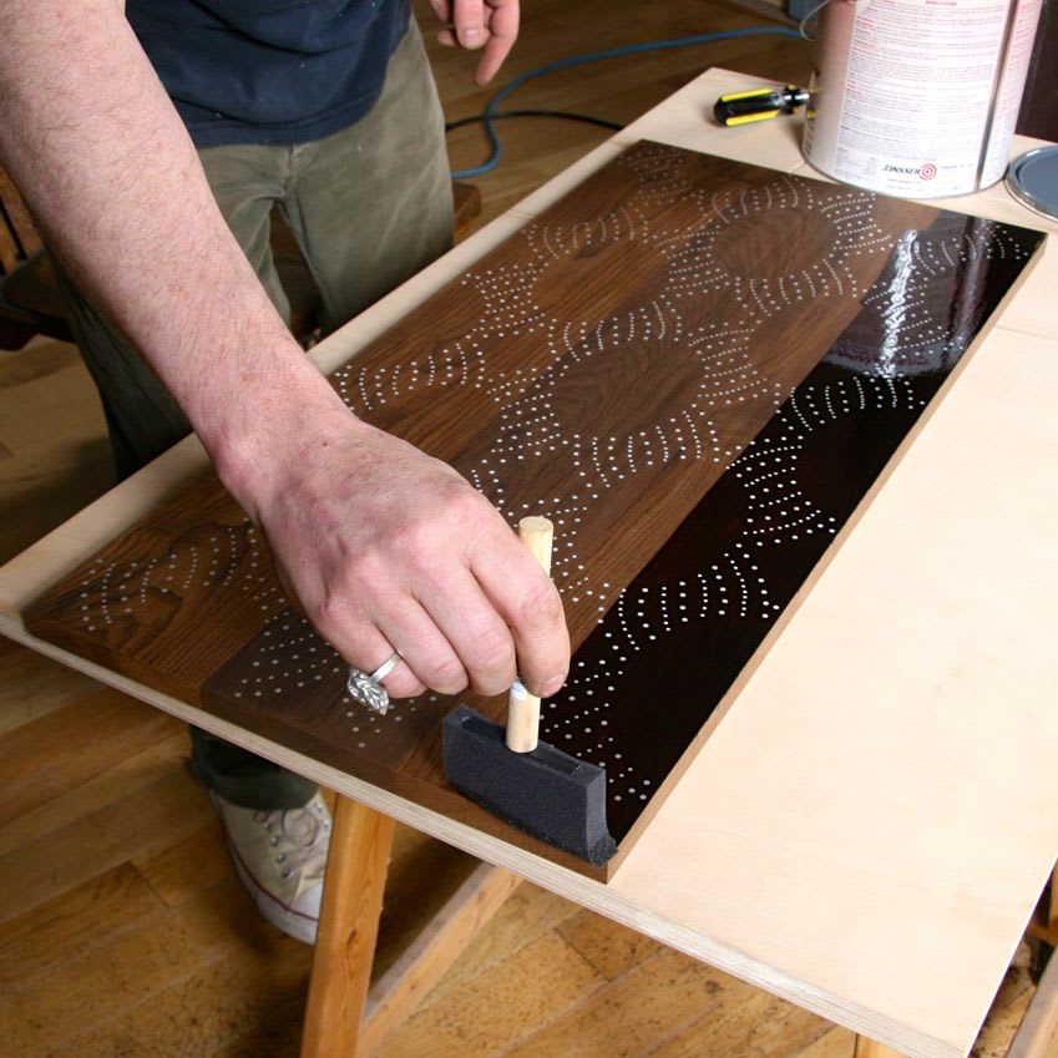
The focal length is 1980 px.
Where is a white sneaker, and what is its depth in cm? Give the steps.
Location: (281, 860)
Edges: (262, 811), (313, 942)
Size in pixels = sqrt((313 - 262)**2 + (942 - 811)**2) = 141 px
Actual size ~ 19.2 cm
Depth = focal length * actual size / size in pixels = 1980 * 19.2 / 141 = 269.6 cm
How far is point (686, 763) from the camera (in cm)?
182.8
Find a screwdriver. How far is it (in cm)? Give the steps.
Location: (759, 104)
Edges: (713, 112), (808, 95)
Size in pixels = sqrt((808 - 713)**2 + (112 - 95)**2) = 97 px
Actual size ~ 13.2 cm
Depth = focal length * actual size / size in pixels = 1980 * 13.2 / 97 = 269.4 cm
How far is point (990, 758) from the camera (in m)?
1.841
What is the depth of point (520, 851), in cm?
178.9
